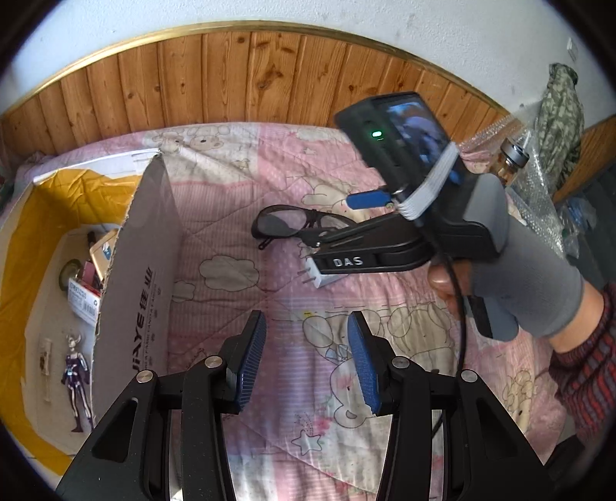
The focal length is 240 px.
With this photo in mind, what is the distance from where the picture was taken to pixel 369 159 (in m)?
0.12

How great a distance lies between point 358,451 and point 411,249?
192 millimetres

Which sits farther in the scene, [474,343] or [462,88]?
[462,88]

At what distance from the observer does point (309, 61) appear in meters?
0.34

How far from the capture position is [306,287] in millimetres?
257

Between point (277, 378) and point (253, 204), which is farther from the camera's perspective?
point (253, 204)

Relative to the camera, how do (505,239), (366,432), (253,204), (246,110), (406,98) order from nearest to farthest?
(505,239), (406,98), (366,432), (253,204), (246,110)

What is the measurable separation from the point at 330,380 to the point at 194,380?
0.555 feet

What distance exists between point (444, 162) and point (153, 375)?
178 millimetres

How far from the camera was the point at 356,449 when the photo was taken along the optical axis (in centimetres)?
16.6

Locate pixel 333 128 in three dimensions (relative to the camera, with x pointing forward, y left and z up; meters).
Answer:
(0.486, -0.066, 0.288)

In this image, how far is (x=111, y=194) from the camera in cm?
20.0

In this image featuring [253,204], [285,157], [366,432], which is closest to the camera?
[366,432]

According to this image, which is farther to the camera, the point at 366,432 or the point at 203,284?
the point at 203,284

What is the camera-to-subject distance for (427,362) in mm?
225

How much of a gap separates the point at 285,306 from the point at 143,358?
148 millimetres

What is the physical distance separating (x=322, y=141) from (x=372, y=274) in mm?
300

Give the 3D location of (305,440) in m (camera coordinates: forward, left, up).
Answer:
(0.168, -0.001, -0.167)

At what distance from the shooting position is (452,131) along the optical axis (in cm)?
50.4

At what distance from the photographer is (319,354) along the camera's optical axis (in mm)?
218

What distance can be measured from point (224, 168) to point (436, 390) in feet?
1.22

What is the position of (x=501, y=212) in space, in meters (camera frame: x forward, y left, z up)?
(0.099, -0.112, 0.024)

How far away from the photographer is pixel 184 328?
0.681 feet
